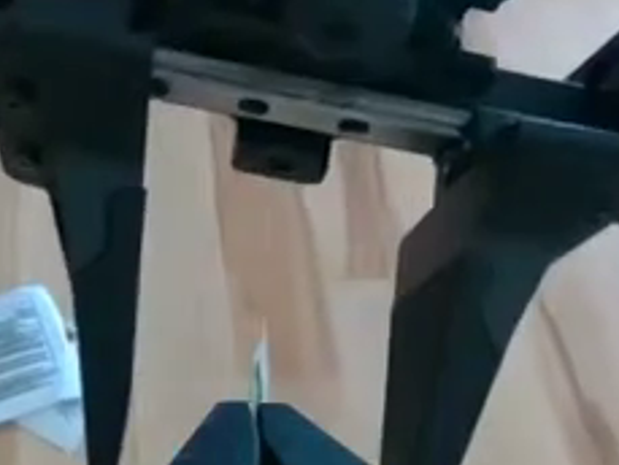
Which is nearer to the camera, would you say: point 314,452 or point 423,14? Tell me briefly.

Comparing how far point 314,452 and point 423,14 are from the camera, the nearer is point 314,452.

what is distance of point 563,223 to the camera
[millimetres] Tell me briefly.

The camera sees point 563,223 at a depth of 163 millimetres.

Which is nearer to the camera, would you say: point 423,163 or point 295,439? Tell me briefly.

In the comparison between point 423,163 and point 295,439, the closer to the camera is point 295,439.

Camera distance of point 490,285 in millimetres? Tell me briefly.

The range from the camera to point 490,285 is 161 millimetres.

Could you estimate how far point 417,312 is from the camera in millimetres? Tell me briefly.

Point 417,312 has a depth from the camera of 178 millimetres.

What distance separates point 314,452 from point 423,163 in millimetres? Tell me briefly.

Straight-line distance, point 314,452 to point 423,163: 375 millimetres.

